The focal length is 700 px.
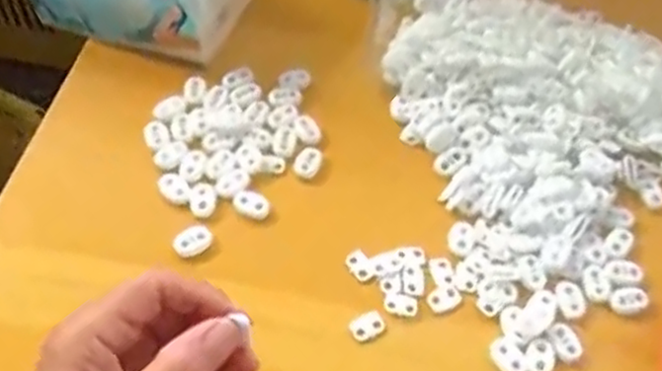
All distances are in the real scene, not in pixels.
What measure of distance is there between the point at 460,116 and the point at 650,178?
128 mm

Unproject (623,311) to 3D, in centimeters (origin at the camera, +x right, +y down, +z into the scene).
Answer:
(16.8, 7.2, 40.4)

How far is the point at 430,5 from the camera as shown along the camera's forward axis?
1.655 feet

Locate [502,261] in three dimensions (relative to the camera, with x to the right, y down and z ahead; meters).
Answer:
(0.101, 0.045, 0.414)

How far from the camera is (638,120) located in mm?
459

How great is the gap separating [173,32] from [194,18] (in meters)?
0.02

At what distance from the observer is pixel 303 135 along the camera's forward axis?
0.45m

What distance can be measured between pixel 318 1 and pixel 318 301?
0.27 m

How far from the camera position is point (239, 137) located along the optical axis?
0.45 metres

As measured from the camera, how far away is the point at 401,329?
391 mm

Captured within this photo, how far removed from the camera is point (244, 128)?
453mm

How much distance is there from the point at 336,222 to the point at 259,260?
0.173ft

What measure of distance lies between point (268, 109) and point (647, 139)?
0.813 ft

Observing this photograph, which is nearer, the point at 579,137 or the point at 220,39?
the point at 579,137

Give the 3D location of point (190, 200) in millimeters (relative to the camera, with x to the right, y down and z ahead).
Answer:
(-84, 9, 421)

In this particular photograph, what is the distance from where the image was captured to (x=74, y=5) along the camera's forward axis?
48.1 centimetres

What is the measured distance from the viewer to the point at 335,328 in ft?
1.28

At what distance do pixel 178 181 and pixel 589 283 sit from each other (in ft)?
0.82

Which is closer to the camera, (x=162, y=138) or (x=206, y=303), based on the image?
(x=206, y=303)

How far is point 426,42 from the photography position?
48.5 cm

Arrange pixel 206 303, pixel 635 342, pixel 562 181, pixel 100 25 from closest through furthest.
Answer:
pixel 206 303 < pixel 635 342 < pixel 562 181 < pixel 100 25

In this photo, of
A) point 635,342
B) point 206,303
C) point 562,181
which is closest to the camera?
point 206,303
